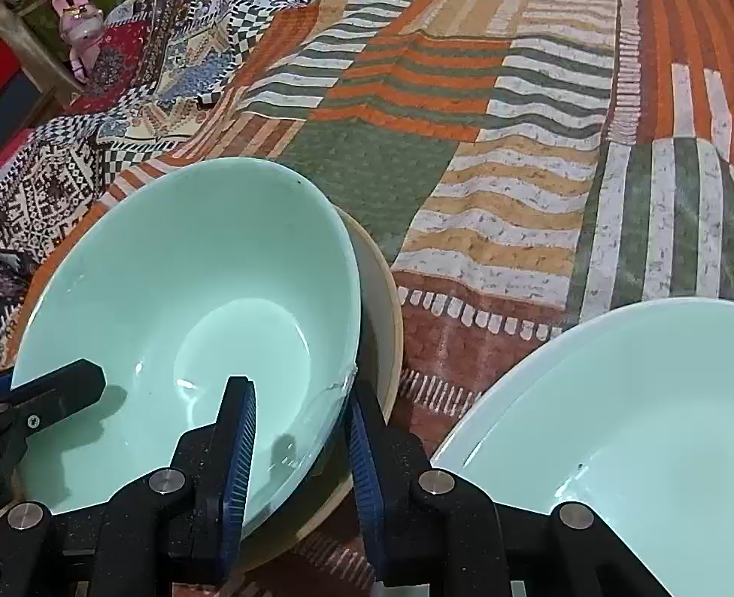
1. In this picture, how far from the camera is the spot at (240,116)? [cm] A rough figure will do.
~31 centimeters
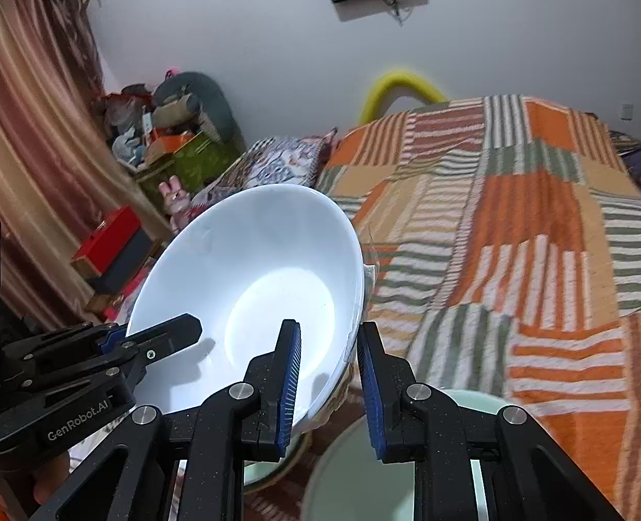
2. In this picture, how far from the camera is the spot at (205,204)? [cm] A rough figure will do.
~96 centimeters
